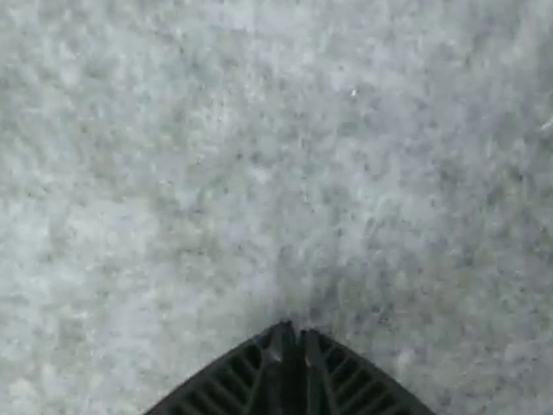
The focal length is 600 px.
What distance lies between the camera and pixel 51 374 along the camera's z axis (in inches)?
4.92

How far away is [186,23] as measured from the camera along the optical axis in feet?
0.411

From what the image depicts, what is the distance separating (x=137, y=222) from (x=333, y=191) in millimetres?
40

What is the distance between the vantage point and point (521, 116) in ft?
0.386

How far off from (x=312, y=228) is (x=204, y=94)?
34 millimetres

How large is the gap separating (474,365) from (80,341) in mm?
80

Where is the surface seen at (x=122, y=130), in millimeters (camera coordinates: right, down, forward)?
(-30, -15, 125)

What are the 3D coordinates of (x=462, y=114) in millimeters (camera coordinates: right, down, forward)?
(37, -19, 119)

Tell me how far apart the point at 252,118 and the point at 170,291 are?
39 mm

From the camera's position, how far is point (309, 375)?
0.110 m

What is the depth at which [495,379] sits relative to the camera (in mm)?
117

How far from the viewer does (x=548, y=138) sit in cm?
11.7

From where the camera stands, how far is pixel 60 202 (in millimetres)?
126

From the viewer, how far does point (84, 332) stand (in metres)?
0.125

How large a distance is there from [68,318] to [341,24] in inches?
3.19

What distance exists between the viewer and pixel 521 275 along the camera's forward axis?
0.117 metres

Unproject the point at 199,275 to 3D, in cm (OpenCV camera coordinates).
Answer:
(-1.5, 1.4, 12.2)

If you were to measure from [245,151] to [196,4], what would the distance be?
0.031 m
